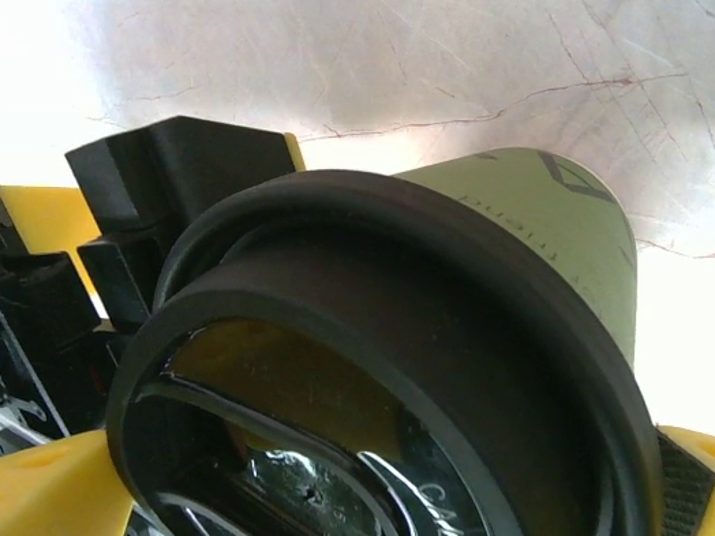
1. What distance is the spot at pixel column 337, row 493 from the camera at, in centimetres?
Roughly 8 cm.
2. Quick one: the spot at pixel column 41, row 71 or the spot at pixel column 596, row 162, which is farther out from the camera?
The farther one is the spot at pixel column 41, row 71.
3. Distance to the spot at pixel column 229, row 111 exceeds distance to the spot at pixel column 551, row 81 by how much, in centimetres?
My estimate is 7 cm.
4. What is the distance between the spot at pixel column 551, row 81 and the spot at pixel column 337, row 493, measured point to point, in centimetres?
Looks like 13 cm.
